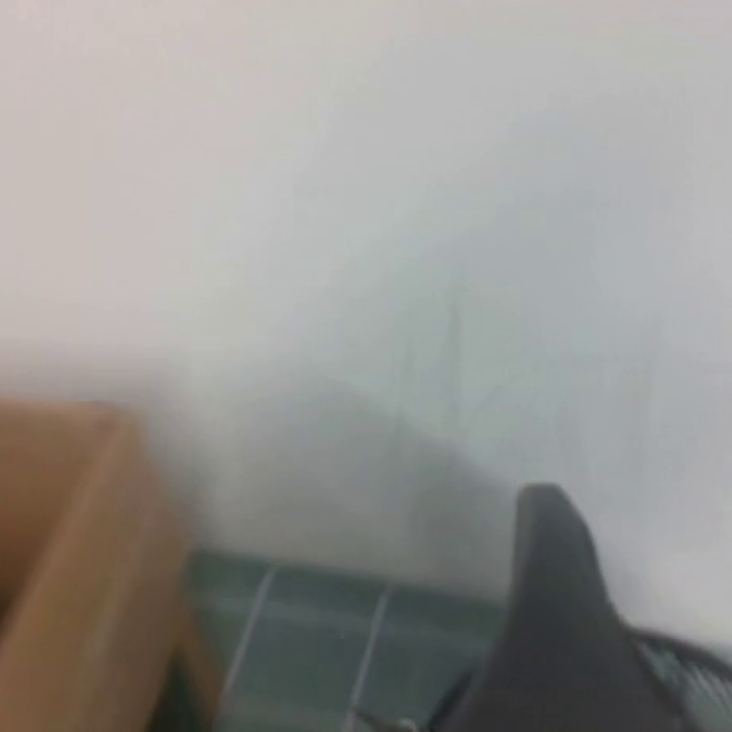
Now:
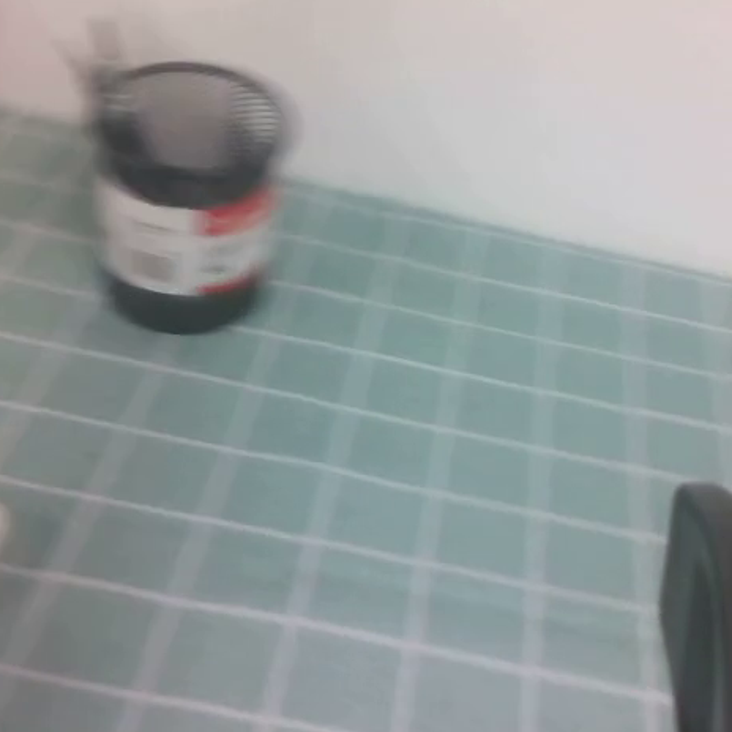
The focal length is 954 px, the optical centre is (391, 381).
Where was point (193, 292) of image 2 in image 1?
out of view
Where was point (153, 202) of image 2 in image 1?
out of view
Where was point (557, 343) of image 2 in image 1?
out of view
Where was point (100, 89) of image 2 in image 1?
out of view
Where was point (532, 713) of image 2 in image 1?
out of view
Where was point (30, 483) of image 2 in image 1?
out of view
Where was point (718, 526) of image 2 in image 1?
on the gripper
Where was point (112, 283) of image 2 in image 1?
out of view
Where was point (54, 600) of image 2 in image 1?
out of view
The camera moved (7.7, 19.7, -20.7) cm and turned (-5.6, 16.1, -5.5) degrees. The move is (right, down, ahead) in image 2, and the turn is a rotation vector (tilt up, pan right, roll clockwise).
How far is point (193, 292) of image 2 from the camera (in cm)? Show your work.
In image 1: out of view, so can't triangulate
Depth by eye ~ 47.1 cm
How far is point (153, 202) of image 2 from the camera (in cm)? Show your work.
In image 1: out of view, so can't triangulate
Depth by eye ~ 43.1 cm
